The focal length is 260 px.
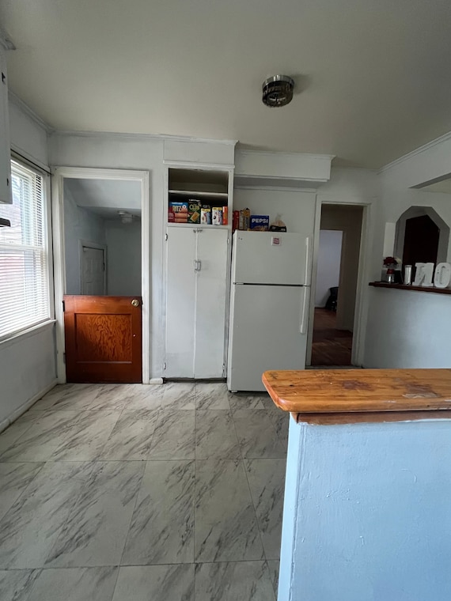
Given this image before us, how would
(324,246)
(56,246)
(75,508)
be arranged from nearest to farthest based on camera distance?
1. (75,508)
2. (56,246)
3. (324,246)

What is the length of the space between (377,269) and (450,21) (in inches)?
89.0

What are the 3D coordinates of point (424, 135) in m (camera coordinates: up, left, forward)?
(1.44, -1.72, 2.32)

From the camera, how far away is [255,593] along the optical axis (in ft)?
3.36

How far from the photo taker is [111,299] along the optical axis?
257cm

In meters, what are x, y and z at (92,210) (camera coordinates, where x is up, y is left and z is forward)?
(0.94, 1.39, 2.63)

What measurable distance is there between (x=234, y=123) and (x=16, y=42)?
1459mm

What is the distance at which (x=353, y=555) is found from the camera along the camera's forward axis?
627mm

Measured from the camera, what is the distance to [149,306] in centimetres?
262

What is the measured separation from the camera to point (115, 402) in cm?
231

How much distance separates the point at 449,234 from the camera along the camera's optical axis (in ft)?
9.85

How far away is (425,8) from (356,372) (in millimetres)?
1671

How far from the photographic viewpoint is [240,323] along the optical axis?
253 centimetres

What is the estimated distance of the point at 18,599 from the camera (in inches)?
37.4

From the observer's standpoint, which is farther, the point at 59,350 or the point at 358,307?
the point at 358,307

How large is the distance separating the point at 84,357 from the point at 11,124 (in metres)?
2.04

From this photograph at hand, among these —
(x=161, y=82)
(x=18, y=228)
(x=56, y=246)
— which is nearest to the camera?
(x=161, y=82)

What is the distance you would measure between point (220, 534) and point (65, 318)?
226cm

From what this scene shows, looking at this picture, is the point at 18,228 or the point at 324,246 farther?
the point at 324,246

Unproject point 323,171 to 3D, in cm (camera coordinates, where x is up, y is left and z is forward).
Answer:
(137, -103, 279)

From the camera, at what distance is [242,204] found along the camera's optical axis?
299cm

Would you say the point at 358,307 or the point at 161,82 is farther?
the point at 358,307

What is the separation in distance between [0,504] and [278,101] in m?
2.83
